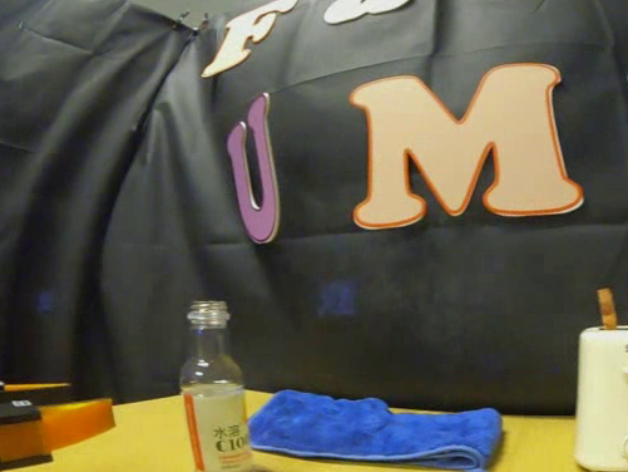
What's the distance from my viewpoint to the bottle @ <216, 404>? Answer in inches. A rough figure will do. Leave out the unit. 13
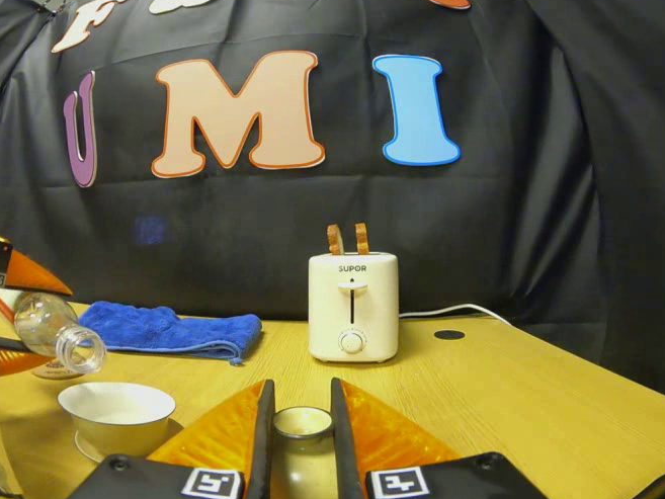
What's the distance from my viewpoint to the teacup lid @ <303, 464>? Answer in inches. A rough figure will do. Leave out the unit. 4
